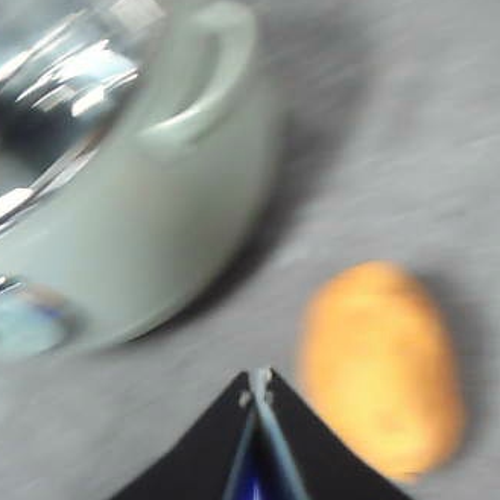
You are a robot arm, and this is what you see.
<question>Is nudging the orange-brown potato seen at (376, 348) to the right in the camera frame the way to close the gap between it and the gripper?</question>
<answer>No</answer>
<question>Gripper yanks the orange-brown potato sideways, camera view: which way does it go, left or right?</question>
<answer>Left</answer>
